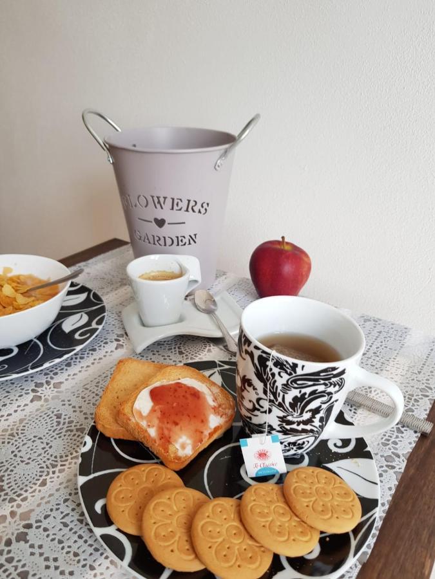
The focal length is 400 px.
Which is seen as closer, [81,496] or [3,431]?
[81,496]

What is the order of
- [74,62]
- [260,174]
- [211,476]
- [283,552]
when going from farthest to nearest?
[74,62]
[260,174]
[211,476]
[283,552]

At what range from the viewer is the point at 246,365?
0.38 meters

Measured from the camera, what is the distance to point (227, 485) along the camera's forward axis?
362 mm

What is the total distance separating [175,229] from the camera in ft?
2.20

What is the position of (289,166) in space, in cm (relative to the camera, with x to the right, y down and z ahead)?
(16, -27, 89)

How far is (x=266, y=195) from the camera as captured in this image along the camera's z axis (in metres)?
0.95

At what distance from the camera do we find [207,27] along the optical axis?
2.86 feet

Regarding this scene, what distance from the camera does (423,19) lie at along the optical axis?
0.67 meters

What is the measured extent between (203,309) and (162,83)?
2.12ft

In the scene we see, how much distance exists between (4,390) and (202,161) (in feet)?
1.37

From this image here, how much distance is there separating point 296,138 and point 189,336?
50cm

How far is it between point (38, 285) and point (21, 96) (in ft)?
3.43

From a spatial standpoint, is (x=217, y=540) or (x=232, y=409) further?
(x=232, y=409)

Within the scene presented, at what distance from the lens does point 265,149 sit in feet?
2.96

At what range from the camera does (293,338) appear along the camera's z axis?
444mm

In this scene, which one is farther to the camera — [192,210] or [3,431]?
[192,210]

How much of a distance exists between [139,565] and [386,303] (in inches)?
30.4

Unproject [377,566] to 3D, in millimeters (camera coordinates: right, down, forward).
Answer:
(133, 230, 334)

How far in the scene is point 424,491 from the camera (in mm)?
398

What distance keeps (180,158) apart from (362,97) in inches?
15.9

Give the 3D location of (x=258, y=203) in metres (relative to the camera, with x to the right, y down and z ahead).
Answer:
(0.10, -0.21, 0.97)

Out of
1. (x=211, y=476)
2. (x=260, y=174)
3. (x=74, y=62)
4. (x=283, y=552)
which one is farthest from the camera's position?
(x=74, y=62)
